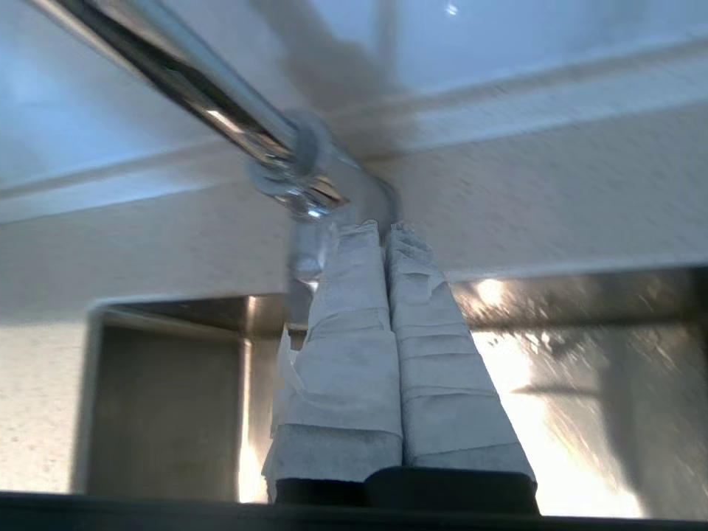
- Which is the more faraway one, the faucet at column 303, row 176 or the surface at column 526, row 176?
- That would be the surface at column 526, row 176.
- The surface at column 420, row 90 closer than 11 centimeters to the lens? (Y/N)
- N
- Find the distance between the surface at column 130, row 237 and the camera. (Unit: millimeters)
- Somewhere near 392 millimeters.
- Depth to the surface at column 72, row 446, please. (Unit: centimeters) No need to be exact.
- I'd say 38 centimeters.
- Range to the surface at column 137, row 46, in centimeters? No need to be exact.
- I'd estimate 14 centimeters.
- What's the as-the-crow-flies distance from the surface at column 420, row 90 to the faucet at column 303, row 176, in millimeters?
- Straight line: 96 millimeters.
